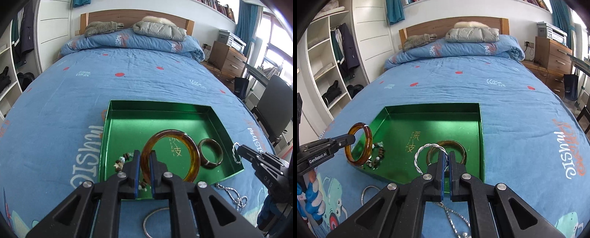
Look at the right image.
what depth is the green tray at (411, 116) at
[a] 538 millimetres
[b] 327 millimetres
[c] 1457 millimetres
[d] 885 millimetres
b
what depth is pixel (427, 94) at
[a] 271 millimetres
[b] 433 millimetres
b
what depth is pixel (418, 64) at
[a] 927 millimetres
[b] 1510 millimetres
a
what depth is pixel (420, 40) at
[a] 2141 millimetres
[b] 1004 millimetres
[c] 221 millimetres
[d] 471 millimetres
b
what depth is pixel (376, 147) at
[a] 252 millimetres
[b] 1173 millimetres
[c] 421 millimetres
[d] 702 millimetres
a
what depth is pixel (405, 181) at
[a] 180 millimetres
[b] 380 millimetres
a
